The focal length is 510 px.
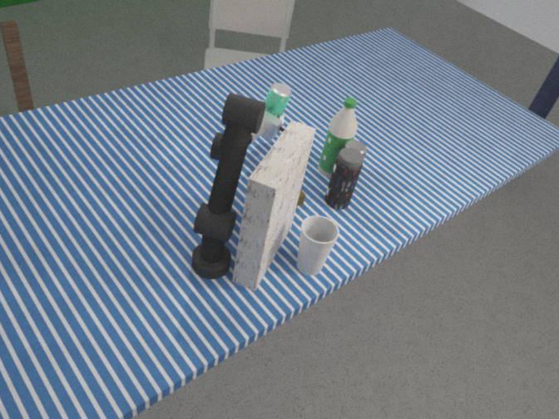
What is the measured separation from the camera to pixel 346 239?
115.8cm

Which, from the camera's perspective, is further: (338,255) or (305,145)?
(338,255)

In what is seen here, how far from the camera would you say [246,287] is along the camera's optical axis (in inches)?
39.89

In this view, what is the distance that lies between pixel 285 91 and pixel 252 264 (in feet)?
1.559

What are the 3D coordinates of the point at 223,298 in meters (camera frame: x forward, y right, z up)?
(0.988, -0.109, -0.174)

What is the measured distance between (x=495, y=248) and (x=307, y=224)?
6.355 feet

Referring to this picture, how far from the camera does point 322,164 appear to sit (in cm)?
130.0

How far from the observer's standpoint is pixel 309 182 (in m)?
1.284

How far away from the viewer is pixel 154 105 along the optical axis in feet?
4.651

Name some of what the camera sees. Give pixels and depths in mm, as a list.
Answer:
- bottle [338,135]: 1222 mm
- cup [312,248]: 996 mm
- box [271,203]: 846 mm
- jar [343,178]: 1153 mm

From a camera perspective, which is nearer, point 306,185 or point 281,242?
point 281,242

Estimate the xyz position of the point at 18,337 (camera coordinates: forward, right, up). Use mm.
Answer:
(866, -440, -217)

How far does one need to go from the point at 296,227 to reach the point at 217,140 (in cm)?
26.8

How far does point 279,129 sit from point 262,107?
32.4 cm

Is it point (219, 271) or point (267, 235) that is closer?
point (267, 235)

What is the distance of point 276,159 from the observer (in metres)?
0.881

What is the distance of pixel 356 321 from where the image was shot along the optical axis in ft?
7.092

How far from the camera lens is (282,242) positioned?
1.116 meters
